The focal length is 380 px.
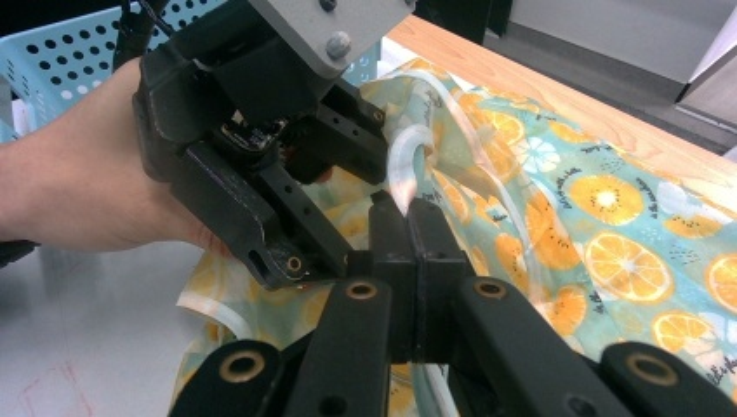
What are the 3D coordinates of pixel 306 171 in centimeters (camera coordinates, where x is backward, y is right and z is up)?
(-19.0, -3.1, 1.8)

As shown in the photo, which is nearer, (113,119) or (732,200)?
(113,119)

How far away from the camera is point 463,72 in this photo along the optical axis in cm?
44.0

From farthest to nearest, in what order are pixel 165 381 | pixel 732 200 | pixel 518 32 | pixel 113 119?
pixel 518 32
pixel 732 200
pixel 165 381
pixel 113 119

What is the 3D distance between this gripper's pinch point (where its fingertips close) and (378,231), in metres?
0.019

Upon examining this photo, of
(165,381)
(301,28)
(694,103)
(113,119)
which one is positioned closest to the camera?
(301,28)

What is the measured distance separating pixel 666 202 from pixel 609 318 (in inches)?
4.36

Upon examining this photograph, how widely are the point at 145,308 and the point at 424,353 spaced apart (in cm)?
23.0

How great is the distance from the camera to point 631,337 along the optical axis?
208 millimetres

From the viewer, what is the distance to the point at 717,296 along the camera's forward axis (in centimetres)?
22.1

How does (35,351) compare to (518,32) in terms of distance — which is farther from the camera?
(518,32)

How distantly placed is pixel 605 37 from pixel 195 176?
175.1 centimetres

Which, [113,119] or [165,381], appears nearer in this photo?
[113,119]

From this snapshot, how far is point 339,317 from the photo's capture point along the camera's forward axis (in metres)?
0.064

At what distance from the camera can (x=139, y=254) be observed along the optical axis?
274mm

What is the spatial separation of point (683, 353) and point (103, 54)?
526 millimetres

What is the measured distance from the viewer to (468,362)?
72 mm

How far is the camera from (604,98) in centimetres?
140.8

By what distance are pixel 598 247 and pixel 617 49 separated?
5.094ft

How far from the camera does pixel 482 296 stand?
0.070 meters

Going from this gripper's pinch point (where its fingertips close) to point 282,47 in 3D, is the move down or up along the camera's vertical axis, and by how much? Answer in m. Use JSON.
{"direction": "up", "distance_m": 0.052}

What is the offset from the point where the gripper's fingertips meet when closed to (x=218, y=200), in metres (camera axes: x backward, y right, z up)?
(-0.009, -0.057, 0.009)

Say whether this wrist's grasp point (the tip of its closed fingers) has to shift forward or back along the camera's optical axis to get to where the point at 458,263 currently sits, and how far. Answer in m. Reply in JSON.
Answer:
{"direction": "back", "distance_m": 0.031}

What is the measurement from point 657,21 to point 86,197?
1.701m

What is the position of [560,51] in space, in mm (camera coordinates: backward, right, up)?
(-1590, 817, 664)

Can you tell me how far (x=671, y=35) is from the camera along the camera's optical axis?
1.271 metres

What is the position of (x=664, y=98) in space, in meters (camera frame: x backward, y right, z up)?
(-1.364, 1.082, 0.400)
